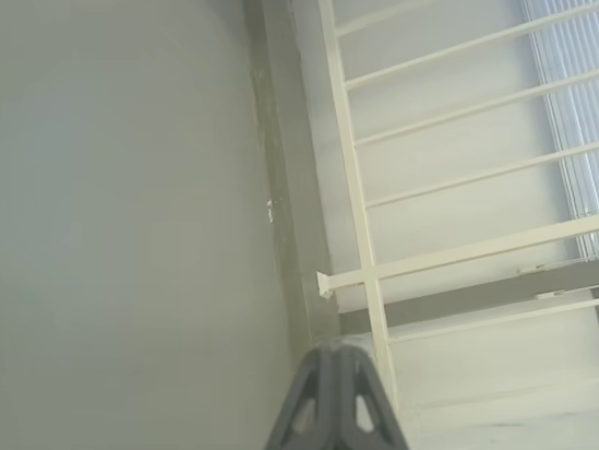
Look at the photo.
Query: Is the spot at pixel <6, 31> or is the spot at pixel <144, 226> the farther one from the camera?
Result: The spot at pixel <144, 226>.
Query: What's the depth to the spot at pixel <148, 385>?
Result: 32.9 inches.
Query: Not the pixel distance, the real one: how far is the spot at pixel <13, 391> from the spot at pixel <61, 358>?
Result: 3.2 inches.
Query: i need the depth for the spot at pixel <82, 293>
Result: 30.5 inches.
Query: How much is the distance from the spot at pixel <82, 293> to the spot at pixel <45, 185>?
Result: 6.2 inches.
